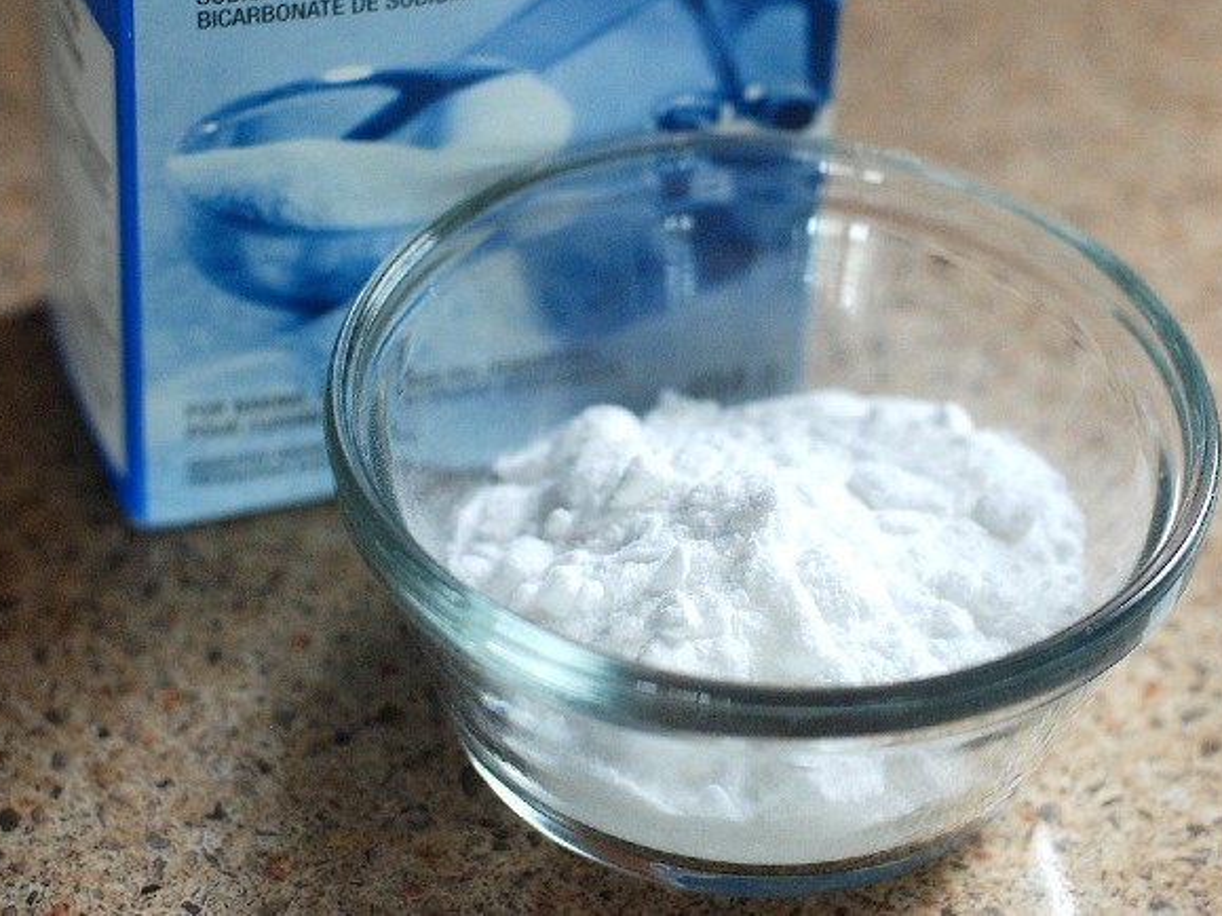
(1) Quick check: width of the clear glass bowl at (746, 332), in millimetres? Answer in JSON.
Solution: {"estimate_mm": 102}
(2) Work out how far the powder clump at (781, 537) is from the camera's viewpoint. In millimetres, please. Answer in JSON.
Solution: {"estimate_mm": 350}
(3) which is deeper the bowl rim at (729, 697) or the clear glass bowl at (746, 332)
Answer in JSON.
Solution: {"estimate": "clear glass bowl"}
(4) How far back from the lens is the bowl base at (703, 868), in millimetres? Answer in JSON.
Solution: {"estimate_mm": 347}
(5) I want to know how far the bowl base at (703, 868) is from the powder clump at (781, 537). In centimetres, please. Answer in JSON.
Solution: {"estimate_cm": 3.6}
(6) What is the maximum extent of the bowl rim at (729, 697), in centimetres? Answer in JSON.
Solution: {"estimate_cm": 8.8}
